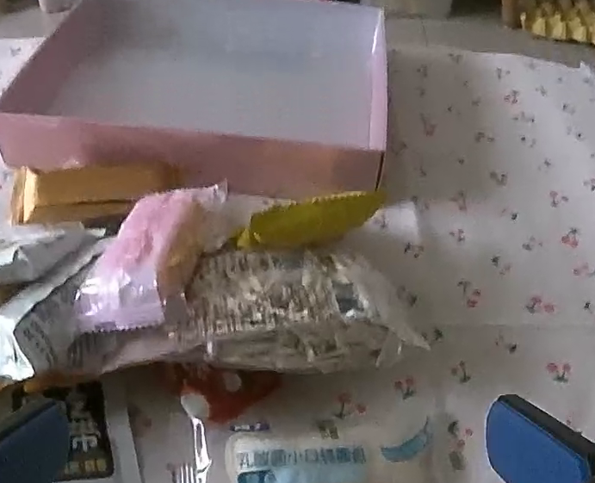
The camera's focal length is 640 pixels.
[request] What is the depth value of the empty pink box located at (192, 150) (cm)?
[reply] 37.1
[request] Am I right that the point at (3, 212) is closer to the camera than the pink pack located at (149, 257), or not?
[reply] No.
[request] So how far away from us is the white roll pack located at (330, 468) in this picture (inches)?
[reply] 9.7
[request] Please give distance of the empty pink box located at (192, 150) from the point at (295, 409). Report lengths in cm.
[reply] 16.6
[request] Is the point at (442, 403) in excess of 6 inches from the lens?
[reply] Yes.
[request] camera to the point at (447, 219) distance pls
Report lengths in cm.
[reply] 38.4
